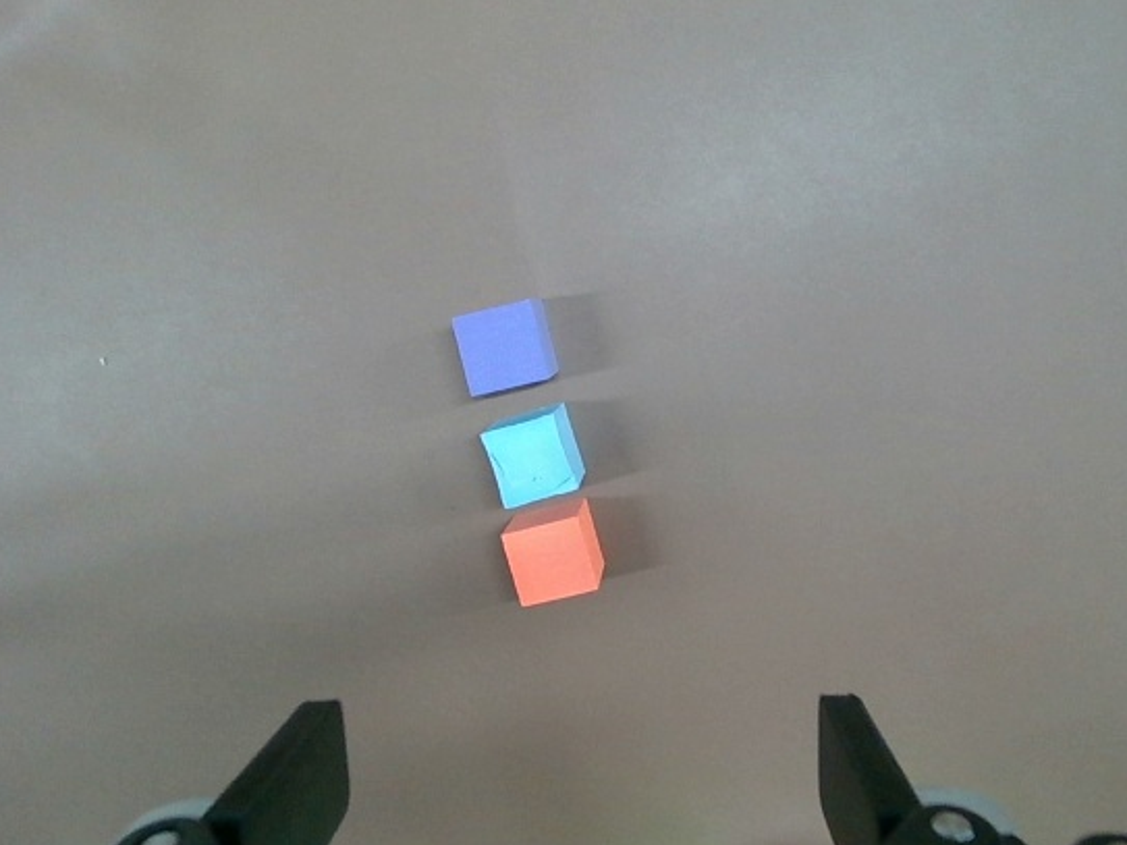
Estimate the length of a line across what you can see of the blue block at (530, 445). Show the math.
Physical size: about 6.4 cm
Edges: (522, 416), (546, 498)
Size in the image = sqrt((546 - 522)^2 + (498 - 416)^2) = 85 px
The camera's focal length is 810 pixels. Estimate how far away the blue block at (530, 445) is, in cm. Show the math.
Distance = focal length * physical size / size in the image = 810 * 6.4 / 85 = 61.0 cm
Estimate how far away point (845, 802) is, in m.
0.131
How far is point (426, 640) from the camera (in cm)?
69.2
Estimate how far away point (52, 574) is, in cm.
69.6
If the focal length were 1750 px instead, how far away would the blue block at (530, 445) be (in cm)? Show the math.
Distance = focal length * physical size / size in the image = 1750 * 6.4 / 85 = 131.8 cm
